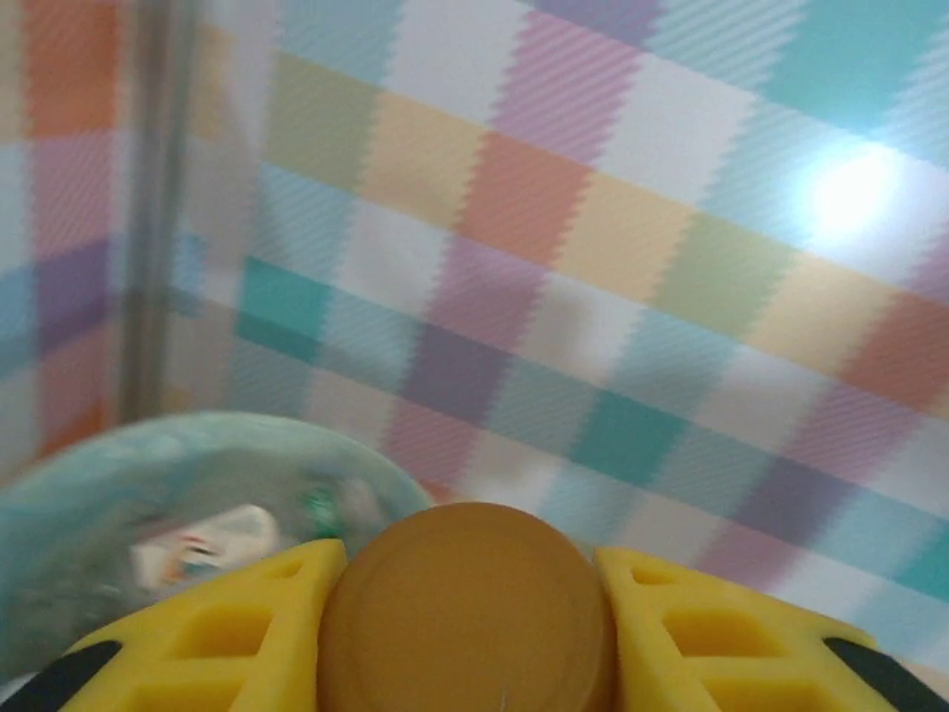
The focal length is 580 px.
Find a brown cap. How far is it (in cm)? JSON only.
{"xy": [472, 608], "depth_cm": 7.6}
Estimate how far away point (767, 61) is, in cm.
40.4
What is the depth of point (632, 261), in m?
0.48
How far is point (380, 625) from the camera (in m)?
0.07
